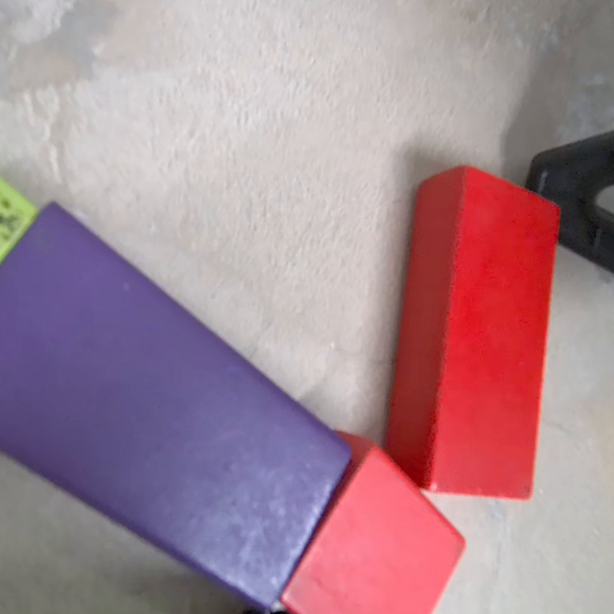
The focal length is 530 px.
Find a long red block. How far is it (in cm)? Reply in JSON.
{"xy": [468, 377], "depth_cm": 10.2}
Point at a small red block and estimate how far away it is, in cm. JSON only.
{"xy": [368, 581], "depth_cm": 8.7}
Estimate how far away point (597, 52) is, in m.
0.14
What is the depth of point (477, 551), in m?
0.12
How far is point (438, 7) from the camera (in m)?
0.12
